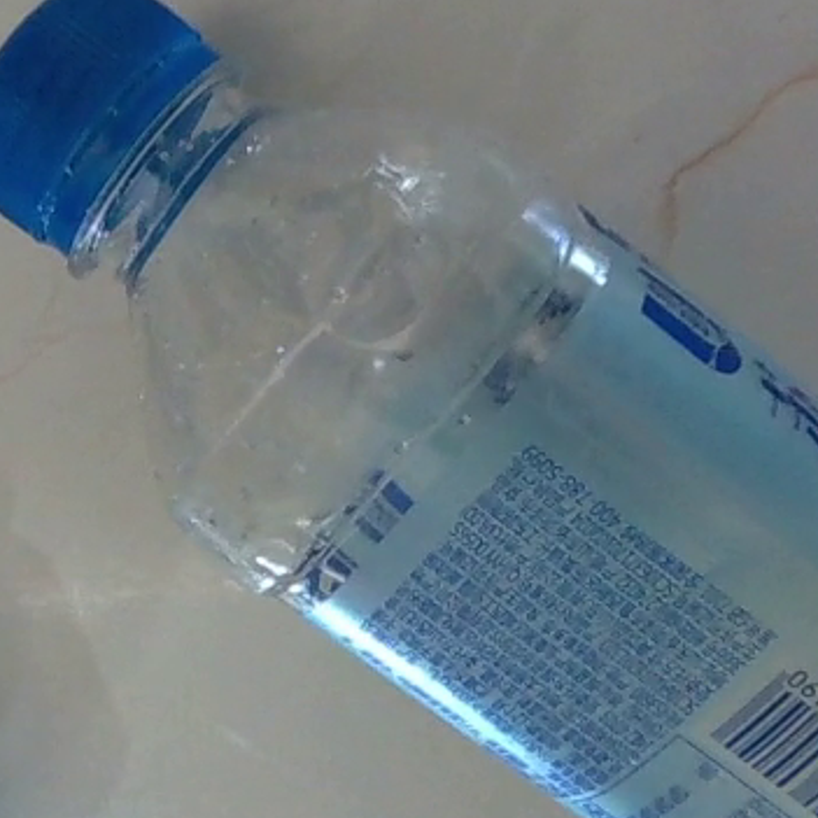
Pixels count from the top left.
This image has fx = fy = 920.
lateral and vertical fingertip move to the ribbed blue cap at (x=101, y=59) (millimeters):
left 32, then up 55
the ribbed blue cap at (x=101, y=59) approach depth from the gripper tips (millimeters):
41
